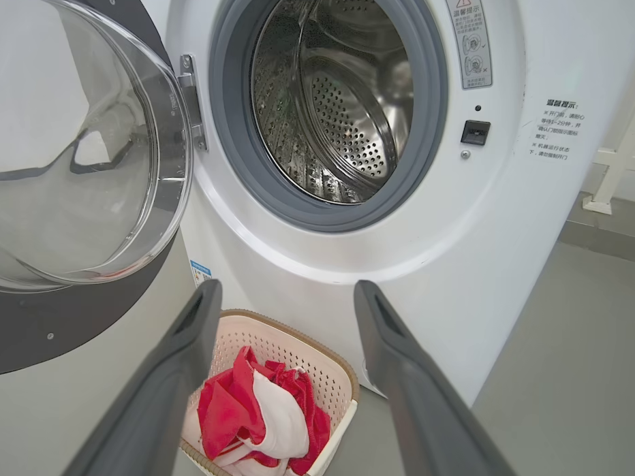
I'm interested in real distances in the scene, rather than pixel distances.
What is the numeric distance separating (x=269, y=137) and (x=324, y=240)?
0.226 meters

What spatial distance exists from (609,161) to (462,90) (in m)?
0.833

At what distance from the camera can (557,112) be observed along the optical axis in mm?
268

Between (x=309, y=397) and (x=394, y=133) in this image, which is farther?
(x=394, y=133)

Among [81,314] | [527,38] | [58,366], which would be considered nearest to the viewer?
[527,38]

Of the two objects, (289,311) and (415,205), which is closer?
(415,205)

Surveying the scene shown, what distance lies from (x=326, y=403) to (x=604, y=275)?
2.517ft

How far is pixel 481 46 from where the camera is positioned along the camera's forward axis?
282mm

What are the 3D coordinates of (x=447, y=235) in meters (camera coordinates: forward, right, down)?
(0.370, 0.134, -0.003)

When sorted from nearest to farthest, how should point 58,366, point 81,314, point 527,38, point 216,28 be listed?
point 527,38, point 81,314, point 216,28, point 58,366

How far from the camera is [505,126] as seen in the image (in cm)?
30.0

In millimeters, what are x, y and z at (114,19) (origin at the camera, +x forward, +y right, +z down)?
(320, -212, -231)

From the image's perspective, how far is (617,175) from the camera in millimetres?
900

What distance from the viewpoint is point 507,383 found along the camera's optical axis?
585mm

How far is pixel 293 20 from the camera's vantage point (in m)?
0.558

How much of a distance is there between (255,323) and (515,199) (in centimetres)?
39.4

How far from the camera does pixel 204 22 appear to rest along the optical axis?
38.8 cm

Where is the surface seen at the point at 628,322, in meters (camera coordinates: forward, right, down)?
(0.722, 0.615, 0.168)

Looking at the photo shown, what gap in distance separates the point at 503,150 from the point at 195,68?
37.5 cm

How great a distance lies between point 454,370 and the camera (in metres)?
0.430

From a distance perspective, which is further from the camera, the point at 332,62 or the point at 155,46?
the point at 332,62

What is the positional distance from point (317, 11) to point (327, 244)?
41.1 cm

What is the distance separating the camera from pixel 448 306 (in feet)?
1.293
